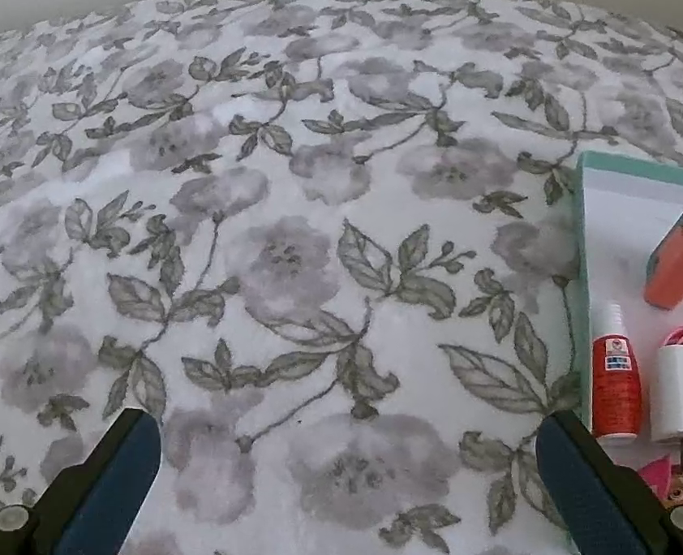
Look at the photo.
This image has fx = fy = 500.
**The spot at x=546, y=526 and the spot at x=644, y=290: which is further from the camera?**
the spot at x=644, y=290

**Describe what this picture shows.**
Two dark gripper fingers reach over a white fabric with a grey floral pattern, next to a teal-edged tray holding a red bottle with a white cap and a few other small items.

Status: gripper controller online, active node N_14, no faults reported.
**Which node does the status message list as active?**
The active node is N_14.

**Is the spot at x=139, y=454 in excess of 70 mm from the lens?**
yes

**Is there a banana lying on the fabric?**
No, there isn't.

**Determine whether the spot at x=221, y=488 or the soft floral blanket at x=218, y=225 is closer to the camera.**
the spot at x=221, y=488

